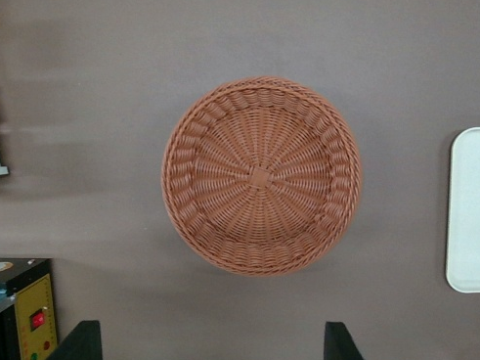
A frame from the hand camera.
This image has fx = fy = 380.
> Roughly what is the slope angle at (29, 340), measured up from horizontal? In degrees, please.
88
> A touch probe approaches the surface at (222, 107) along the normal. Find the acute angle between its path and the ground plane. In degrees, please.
34
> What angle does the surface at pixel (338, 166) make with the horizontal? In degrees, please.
57
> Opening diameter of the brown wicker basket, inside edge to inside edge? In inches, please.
11
